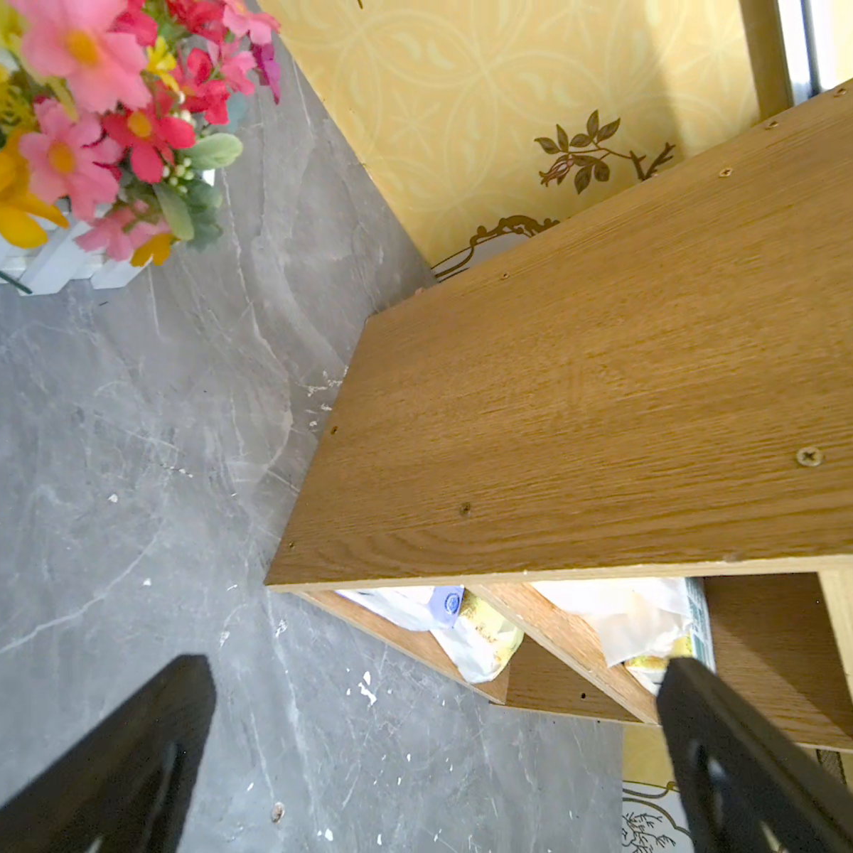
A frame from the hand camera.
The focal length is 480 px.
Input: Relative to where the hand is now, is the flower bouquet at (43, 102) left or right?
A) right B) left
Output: B) left
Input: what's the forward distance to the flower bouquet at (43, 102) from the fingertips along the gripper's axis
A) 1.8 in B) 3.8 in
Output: B) 3.8 in
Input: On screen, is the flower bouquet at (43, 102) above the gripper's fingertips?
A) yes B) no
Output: A) yes
